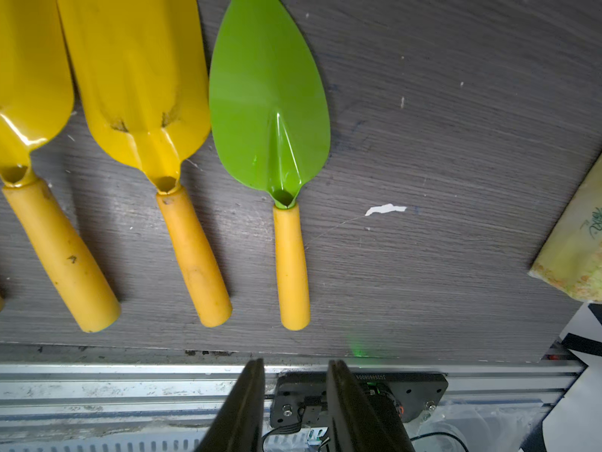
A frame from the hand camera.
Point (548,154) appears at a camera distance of 19.8 centimetres.
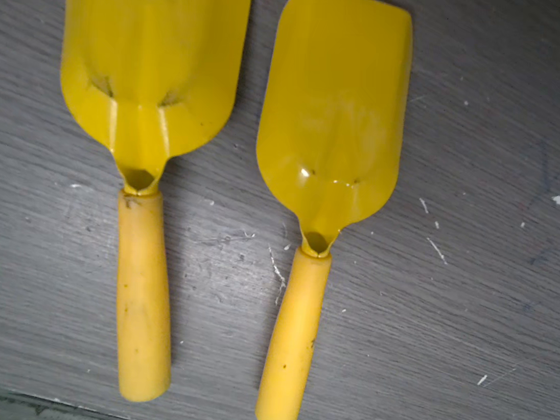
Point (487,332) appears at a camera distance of 19.4 centimetres.
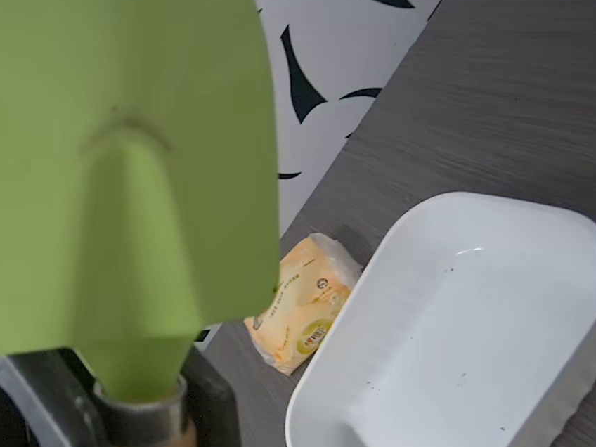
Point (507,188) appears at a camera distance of 48.6 centimetres.
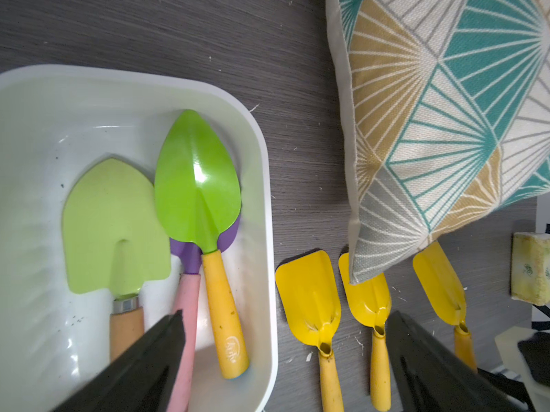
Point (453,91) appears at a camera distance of 16.0 centimetres.
